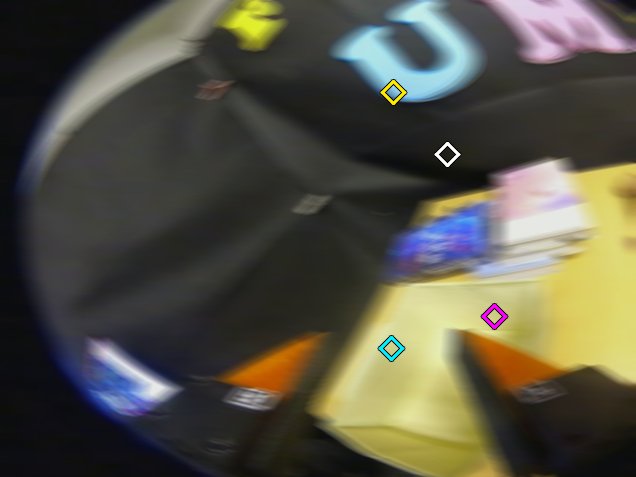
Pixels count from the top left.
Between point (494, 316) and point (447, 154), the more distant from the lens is point (447, 154).
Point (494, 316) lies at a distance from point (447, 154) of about 0.565 metres.
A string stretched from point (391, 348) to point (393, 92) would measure 0.684 metres.
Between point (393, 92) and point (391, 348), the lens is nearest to point (391, 348).
